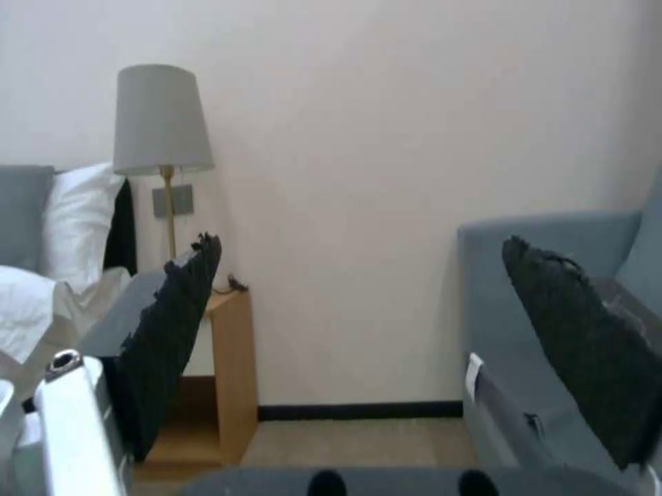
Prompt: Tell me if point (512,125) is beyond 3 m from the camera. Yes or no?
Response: No.

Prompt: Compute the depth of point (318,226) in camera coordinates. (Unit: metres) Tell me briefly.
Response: Estimated at 1.35 m.

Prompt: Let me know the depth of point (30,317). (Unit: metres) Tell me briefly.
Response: Close to 0.82 m.

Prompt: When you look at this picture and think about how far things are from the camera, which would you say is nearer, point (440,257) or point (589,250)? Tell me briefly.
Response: Should be point (589,250).

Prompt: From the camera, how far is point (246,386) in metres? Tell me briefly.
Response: Looks like 1.29 m.

